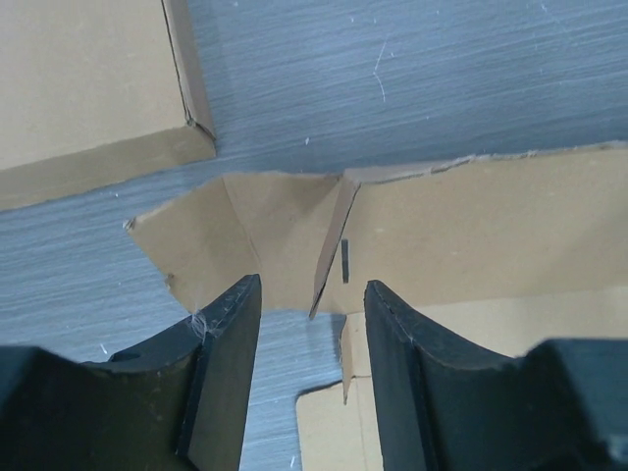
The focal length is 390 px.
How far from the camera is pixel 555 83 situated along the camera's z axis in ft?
1.136

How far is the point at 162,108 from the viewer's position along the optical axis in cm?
29.5

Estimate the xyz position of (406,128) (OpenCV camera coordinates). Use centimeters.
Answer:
(8.4, -10.0, 35.0)

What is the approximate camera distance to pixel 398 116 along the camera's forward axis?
351 mm

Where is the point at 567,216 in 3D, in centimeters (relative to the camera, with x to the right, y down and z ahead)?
(16.0, -1.3, 24.1)

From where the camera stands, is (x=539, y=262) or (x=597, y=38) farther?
(x=597, y=38)

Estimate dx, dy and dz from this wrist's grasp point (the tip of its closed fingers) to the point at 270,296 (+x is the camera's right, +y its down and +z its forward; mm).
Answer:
(-37, 36, 191)

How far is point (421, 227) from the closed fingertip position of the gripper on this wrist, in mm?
119

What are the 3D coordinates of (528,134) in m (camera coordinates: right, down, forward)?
(0.195, -0.093, 0.347)

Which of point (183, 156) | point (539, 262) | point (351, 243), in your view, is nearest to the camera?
point (351, 243)

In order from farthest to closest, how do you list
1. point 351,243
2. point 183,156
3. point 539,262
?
point 183,156 → point 539,262 → point 351,243

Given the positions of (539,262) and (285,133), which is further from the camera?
(285,133)

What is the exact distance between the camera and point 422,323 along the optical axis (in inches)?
3.83

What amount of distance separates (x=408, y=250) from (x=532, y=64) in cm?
22.9

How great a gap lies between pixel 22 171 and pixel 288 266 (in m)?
0.228

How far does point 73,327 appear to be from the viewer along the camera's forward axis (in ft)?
1.179

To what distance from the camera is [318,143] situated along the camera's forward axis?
0.353m

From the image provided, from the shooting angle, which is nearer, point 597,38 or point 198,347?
point 198,347

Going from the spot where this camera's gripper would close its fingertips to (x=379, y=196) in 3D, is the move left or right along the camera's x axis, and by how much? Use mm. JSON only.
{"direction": "right", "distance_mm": 38}

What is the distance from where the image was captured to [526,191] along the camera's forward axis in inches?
8.63

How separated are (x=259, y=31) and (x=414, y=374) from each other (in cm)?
36.1

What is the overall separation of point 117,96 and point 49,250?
16.8 centimetres

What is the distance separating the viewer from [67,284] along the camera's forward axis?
35.9cm

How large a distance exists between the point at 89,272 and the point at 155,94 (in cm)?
18.0

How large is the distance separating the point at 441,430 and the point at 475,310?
12.33 inches

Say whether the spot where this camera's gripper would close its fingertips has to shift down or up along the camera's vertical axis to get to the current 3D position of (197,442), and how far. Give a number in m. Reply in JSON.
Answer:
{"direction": "down", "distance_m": 0.022}

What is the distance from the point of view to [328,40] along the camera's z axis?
35.2 centimetres
